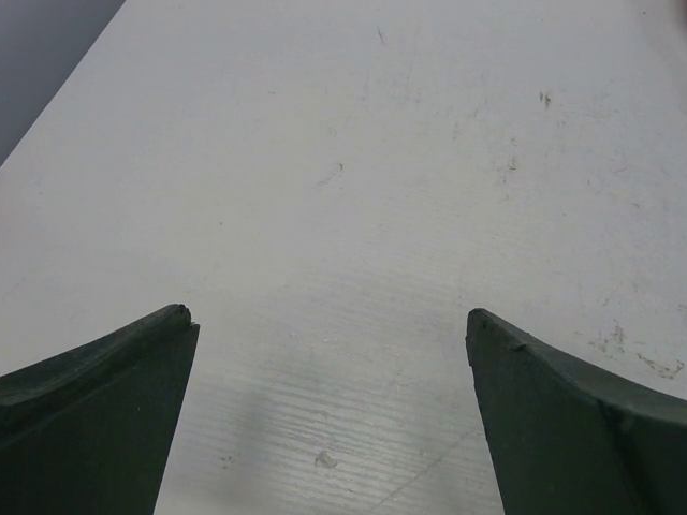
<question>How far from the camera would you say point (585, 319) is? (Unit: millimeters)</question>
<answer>217mm, roughly.</answer>
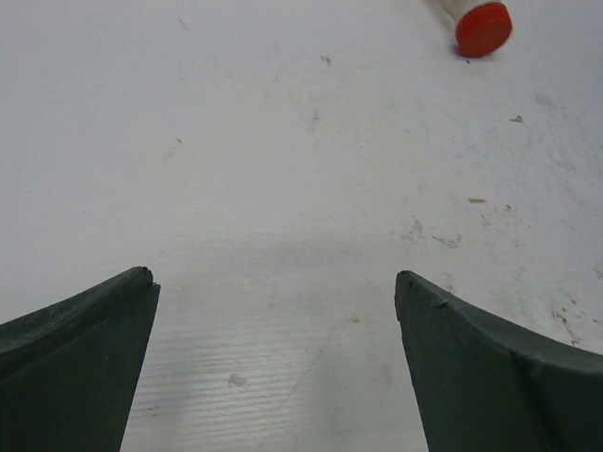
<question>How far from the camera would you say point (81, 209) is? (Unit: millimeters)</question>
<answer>232mm, roughly.</answer>
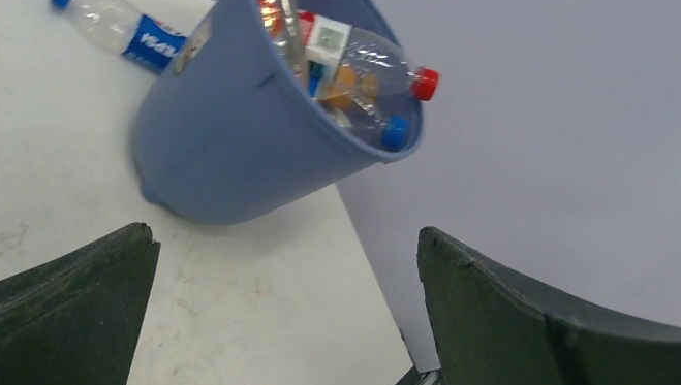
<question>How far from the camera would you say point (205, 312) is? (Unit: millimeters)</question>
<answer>506mm, roughly.</answer>
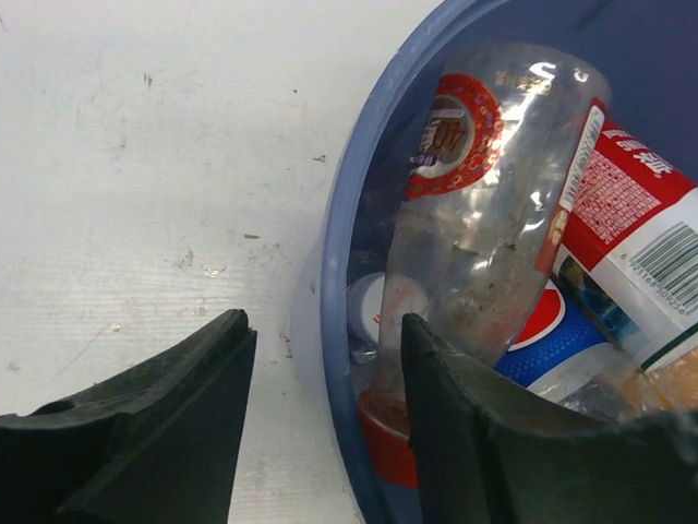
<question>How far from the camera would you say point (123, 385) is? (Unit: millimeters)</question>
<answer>85mm, roughly.</answer>
